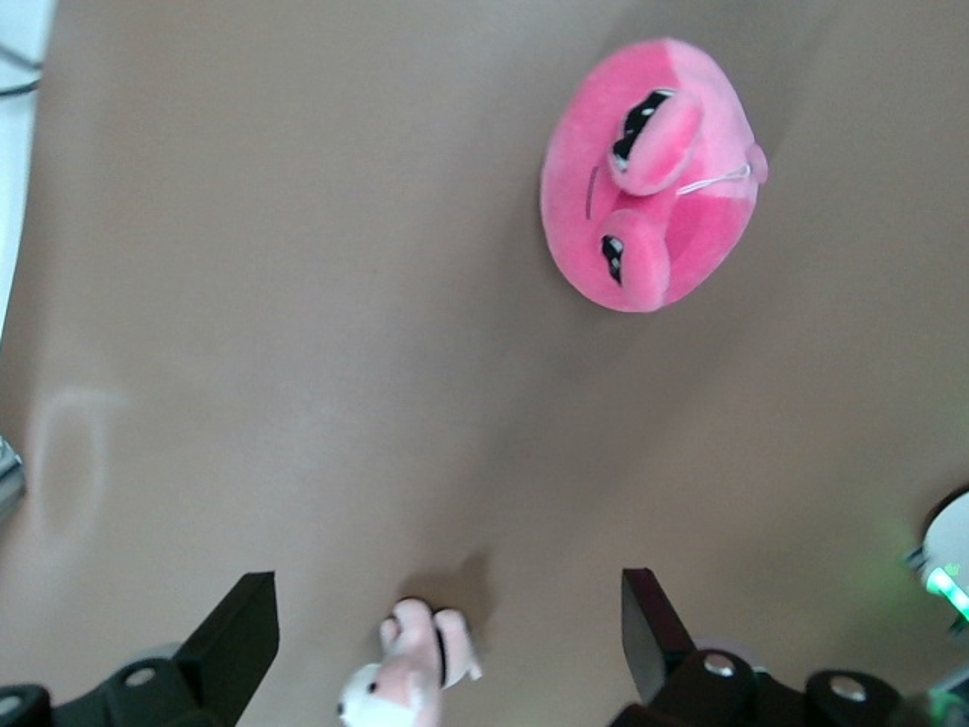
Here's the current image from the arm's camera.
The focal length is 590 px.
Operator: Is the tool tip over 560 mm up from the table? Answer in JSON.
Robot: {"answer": false}
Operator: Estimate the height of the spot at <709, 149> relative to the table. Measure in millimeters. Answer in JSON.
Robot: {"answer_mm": 137}
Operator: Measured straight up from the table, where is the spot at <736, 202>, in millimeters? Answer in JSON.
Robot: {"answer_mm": 125}
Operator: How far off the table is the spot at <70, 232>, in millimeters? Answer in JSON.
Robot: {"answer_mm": 0}
